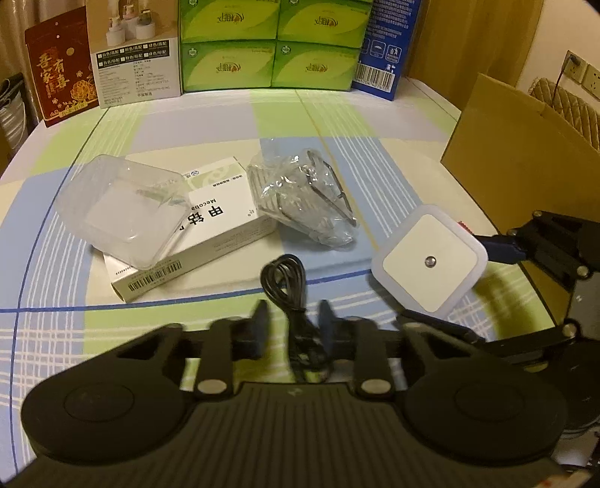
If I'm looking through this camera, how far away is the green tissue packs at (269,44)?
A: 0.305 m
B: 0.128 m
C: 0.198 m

A

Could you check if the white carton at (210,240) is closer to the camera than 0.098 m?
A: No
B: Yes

A

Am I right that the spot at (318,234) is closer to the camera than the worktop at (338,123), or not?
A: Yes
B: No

A

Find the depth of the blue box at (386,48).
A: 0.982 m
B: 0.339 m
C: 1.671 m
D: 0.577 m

B

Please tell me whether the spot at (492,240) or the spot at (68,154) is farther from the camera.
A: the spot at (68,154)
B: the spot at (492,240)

A

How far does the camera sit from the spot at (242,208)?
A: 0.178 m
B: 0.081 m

A

